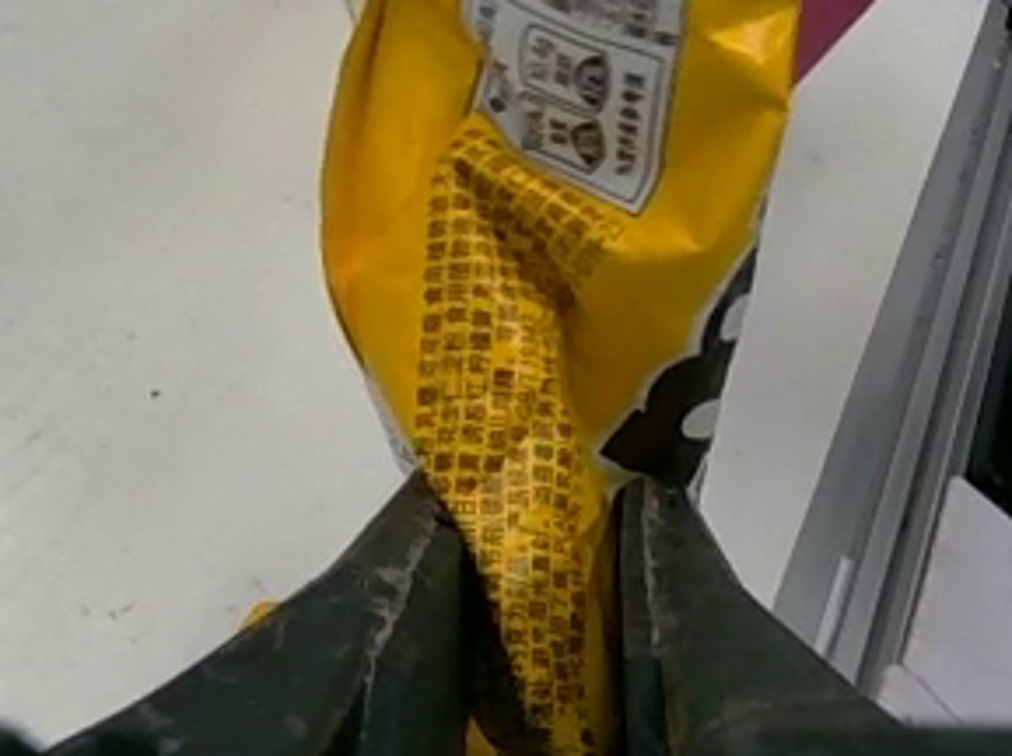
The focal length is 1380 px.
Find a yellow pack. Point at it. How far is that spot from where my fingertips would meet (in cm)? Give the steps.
Where the fingertips would meet: at (554, 504), depth ≈ 14.9 cm
Yellow pack: at (555, 127), depth ≈ 13.4 cm
Ahead = object depth - fingertip depth = 13.4 - 14.9 = -1.5 cm
Right of the fingertips ≈ 0.1 cm
Down from the fingertips ≈ -3.8 cm
Straight-line distance = √(ahead² + right² + down²) = √((-1.5)² + 0.1² + (-3.8)²) = 4.1 cm
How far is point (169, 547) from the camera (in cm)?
33.3
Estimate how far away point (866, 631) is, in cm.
44.5
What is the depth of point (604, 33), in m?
0.13
